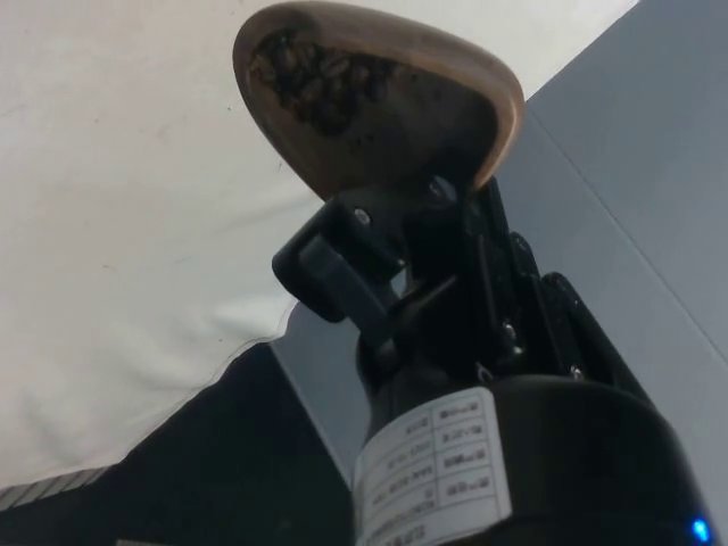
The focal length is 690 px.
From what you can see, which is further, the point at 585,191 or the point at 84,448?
the point at 585,191

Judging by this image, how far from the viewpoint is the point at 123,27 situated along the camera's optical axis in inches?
14.22

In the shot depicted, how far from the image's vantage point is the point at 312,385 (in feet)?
4.644

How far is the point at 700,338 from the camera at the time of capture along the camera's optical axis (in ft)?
3.851

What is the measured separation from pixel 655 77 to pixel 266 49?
3.618 ft

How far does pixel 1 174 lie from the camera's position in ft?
1.325

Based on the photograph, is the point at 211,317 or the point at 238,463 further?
the point at 238,463

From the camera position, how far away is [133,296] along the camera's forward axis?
2.027ft

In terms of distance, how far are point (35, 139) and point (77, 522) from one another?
0.965m

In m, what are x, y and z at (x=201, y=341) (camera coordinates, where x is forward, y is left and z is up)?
(0.806, 0.191, -0.066)

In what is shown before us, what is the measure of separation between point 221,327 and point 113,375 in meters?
0.126

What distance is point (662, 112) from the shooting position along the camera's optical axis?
1148 millimetres

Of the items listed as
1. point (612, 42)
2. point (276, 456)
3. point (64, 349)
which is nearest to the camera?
point (64, 349)

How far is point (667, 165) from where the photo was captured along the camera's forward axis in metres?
1.159

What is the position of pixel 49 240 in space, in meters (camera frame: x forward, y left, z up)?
(0.482, 0.219, 0.031)

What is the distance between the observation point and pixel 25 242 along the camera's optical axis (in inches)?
18.52

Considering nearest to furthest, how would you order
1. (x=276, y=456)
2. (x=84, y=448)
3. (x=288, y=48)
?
(x=288, y=48) → (x=84, y=448) → (x=276, y=456)

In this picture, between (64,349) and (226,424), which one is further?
(226,424)

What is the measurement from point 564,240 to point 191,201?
0.882 metres

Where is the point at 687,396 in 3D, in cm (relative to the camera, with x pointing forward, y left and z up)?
(119.4, -55.0, -19.0)

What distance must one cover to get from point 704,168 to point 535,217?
288 millimetres

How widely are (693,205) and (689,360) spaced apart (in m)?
0.262

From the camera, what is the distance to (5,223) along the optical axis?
44.2 centimetres
